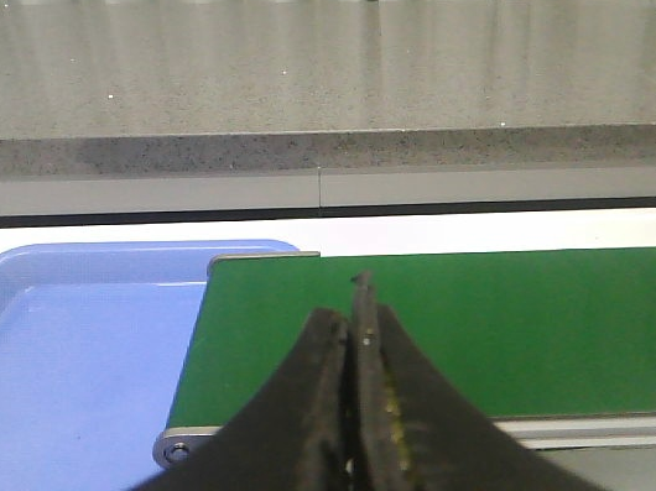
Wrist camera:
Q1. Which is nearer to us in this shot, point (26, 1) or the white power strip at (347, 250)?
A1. Can't see any white power strip.

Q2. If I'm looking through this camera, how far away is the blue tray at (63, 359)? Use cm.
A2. ~44.8 cm.

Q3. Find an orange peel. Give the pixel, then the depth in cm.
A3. Not in this picture.

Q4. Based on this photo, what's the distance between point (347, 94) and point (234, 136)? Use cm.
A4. ~15.6 cm.

